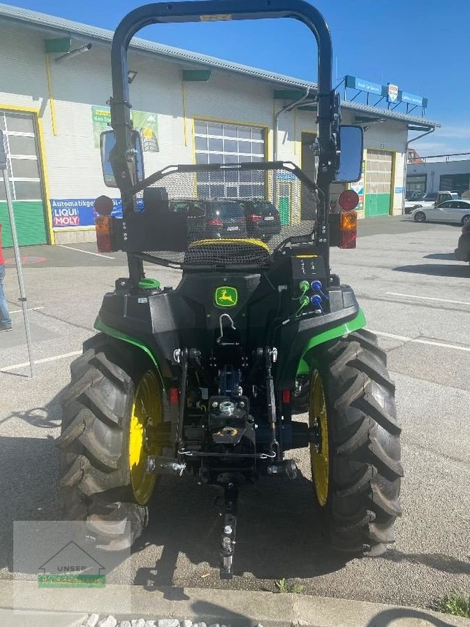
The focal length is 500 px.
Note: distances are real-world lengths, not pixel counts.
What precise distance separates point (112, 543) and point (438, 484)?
2.25 meters

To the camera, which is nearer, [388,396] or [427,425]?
[388,396]

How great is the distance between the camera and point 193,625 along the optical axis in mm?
2306

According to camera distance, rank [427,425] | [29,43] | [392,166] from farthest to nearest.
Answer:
[392,166] > [29,43] > [427,425]

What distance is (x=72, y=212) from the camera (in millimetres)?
18753

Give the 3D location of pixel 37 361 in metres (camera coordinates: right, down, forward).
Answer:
(-2.47, 0.59, 6.23)

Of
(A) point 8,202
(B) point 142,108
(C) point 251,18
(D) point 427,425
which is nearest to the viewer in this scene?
(C) point 251,18

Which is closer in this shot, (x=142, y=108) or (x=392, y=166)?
(x=142, y=108)

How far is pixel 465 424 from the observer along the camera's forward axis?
14.5 feet

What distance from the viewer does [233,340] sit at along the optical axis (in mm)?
3058

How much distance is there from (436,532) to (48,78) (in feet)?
61.6

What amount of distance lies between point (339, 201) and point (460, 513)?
211 cm

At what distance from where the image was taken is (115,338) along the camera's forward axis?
303cm

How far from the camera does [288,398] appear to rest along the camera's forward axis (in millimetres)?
3162

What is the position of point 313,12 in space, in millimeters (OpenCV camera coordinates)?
(463, -1762, 2931)

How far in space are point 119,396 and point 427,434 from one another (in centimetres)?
280

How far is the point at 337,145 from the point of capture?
2.89 m

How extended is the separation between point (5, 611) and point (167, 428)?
1.22m

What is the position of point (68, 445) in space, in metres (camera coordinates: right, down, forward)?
(-0.86, 0.68, 2.57)

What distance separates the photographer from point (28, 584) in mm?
2577

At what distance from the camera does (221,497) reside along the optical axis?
2.71 m

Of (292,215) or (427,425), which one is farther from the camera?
(427,425)

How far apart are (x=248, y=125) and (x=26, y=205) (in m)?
11.9
